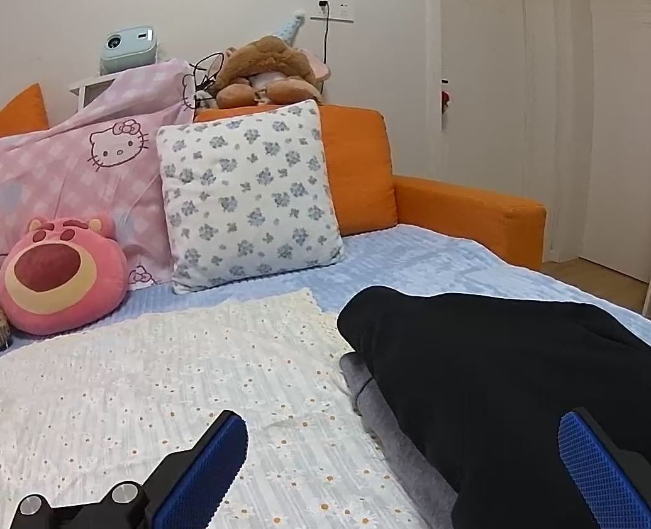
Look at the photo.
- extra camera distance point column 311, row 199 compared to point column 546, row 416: 68.6 cm
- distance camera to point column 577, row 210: 190.3 cm
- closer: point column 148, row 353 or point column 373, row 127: point column 148, row 353
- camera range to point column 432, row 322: 32.9 cm
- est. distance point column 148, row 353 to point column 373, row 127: 91.6 cm
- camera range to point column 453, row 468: 18.7 cm
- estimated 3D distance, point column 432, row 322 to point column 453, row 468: 15.8 cm
